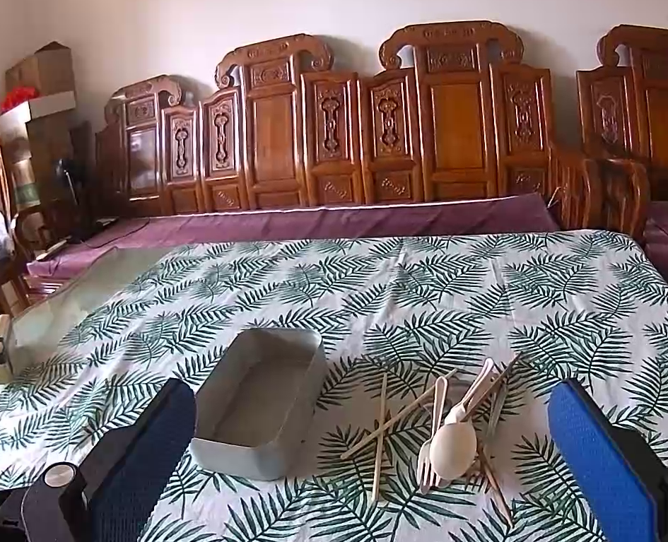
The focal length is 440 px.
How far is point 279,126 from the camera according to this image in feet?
5.406

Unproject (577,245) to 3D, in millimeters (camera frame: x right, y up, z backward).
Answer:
(492, 51, -784)

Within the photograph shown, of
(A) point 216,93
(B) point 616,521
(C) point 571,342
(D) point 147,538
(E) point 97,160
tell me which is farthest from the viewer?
(E) point 97,160

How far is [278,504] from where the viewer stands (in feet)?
1.255

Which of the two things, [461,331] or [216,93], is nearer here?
[461,331]

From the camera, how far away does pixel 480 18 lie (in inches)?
52.11

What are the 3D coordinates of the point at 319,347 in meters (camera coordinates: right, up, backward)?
(-0.019, -0.094, -0.531)

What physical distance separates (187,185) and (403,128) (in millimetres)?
971

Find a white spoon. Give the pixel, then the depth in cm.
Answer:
(453,448), 37.6 cm

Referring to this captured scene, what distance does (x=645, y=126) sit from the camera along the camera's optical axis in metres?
1.201

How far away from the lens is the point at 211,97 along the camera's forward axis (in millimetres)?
1720

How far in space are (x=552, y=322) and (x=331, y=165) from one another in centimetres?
118.7

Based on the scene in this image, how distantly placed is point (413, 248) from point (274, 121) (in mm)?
1020

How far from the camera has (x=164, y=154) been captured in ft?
6.085

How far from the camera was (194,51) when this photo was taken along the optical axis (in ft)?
5.563

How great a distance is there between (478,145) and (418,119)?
23.6 centimetres

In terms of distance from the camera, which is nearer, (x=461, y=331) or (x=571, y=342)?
(x=571, y=342)

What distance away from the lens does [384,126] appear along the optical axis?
4.999ft
